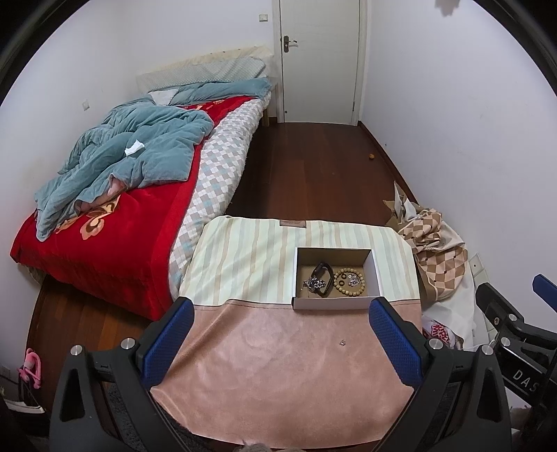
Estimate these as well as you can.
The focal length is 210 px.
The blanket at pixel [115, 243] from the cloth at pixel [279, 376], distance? I get 565 mm.
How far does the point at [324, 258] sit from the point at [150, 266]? That's roughly 435 mm.
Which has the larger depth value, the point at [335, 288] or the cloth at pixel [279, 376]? The point at [335, 288] is further.
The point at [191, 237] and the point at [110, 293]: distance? Around 427 mm, point to point.
